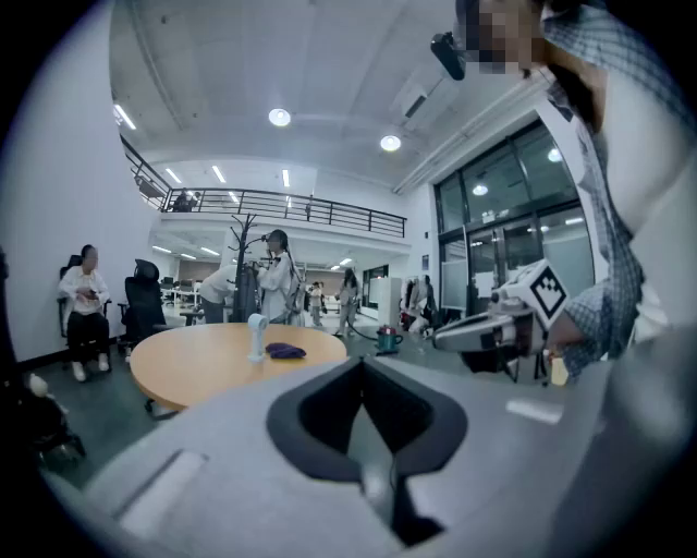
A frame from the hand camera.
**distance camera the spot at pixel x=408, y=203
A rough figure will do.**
Approximately 487 cm

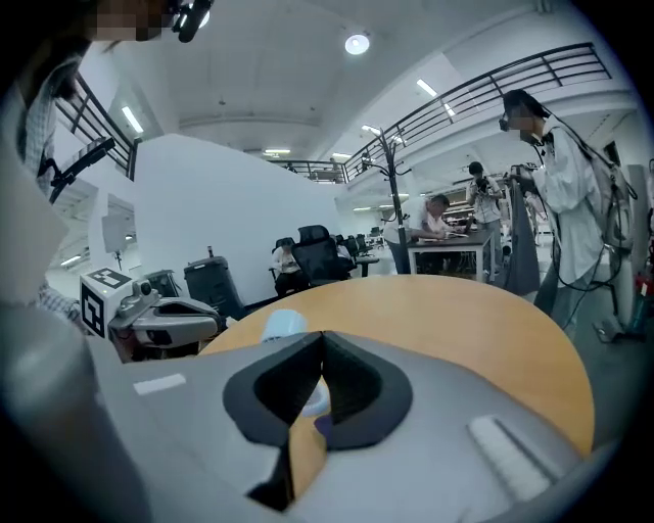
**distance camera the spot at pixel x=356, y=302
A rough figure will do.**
Approximately 56 cm

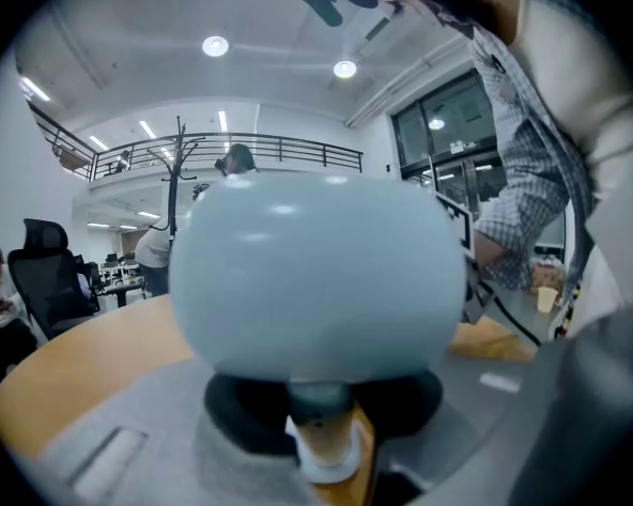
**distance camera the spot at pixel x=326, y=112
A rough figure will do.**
Approximately 369 cm

